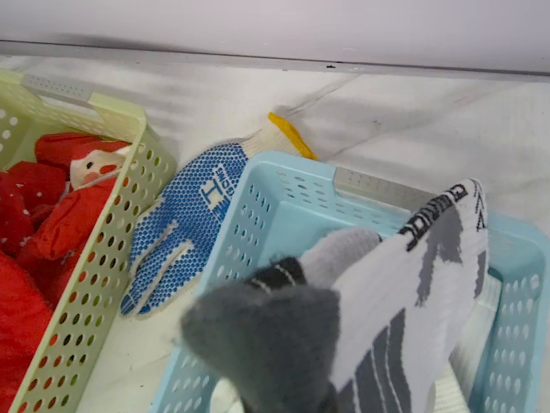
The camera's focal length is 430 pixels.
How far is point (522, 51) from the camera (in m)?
0.389
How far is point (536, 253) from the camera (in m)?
0.268
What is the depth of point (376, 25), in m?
0.399
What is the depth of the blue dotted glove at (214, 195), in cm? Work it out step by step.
True size ≈ 19.3 cm
Endpoints: (131, 285), (284, 122)
Size in the image = √((284 − 131)² + (285 − 122)²) = 224 px
Depth = focal length × true size / size in the image = 430 × 19.3 / 224 = 37.0 cm
